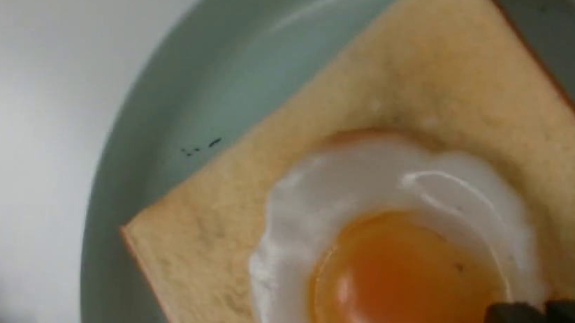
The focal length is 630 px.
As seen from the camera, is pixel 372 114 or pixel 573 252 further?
pixel 372 114

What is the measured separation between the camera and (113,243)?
7.61 inches

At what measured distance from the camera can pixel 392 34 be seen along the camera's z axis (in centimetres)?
14.5

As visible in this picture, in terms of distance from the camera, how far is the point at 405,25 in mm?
143

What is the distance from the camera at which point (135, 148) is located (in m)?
0.190

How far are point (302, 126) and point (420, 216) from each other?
3.8cm

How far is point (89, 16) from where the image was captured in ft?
0.733

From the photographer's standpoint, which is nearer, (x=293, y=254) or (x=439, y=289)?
(x=439, y=289)

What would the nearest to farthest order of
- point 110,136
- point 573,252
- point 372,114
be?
point 573,252 → point 372,114 → point 110,136

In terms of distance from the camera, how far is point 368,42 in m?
0.148

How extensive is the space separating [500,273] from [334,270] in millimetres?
36

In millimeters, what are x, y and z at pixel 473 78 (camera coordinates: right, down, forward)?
(39, -17, 135)

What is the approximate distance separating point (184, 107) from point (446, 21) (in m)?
0.084

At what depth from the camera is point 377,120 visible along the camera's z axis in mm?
146

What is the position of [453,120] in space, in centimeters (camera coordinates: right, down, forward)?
(3.6, -0.9, 13.7)

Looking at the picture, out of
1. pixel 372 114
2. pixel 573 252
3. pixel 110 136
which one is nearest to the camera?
pixel 573 252

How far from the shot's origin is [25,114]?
0.784 feet

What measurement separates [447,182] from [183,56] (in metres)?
0.086

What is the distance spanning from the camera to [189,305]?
17.2 centimetres

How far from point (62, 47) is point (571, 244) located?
0.594 ft

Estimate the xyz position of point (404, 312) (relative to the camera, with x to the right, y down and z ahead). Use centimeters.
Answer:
(2.4, 3.2, 13.1)

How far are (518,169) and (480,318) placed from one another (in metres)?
0.031

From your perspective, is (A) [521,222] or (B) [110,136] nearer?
(A) [521,222]
